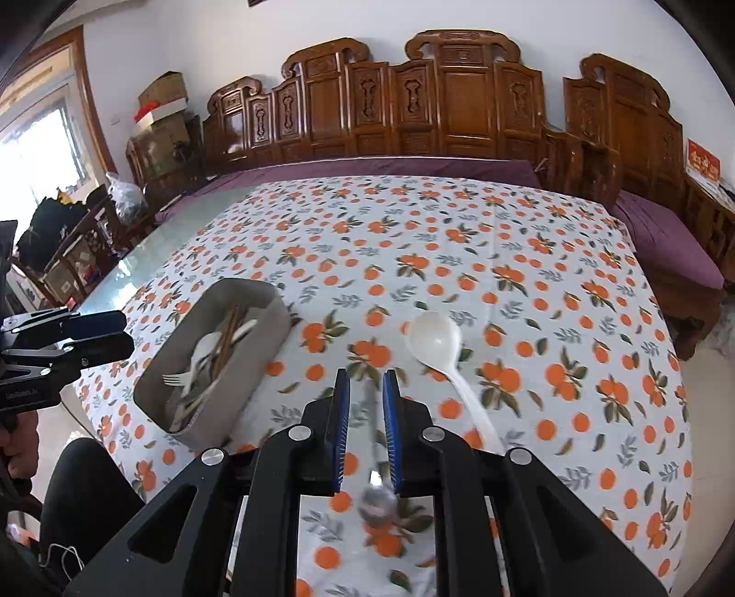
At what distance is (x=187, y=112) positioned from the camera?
57.52 inches

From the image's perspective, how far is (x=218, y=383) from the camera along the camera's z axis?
0.23m

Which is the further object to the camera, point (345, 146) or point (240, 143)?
point (240, 143)

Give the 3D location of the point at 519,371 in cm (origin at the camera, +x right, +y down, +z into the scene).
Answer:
(15.6, 6.3, 25.4)

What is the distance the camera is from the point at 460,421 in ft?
0.76

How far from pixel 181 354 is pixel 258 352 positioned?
12.5 centimetres

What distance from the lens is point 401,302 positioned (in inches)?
13.68

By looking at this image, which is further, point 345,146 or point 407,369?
point 345,146

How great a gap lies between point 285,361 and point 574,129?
55.12 inches

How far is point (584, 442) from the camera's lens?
18.4cm

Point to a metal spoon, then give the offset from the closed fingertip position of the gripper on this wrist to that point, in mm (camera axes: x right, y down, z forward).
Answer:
[379,498], offset (10, 118, 65)

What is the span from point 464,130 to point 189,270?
3.912ft

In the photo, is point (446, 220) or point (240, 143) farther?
point (240, 143)

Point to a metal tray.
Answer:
[264, 299]

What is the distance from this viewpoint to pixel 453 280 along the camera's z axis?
14.22 inches

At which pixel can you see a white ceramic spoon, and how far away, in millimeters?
(434,340), 275 millimeters

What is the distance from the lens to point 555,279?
0.33 m

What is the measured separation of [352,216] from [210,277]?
29.8 centimetres

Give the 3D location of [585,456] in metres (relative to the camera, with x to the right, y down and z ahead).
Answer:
(0.201, 0.134, 0.174)

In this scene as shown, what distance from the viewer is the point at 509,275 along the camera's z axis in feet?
1.16
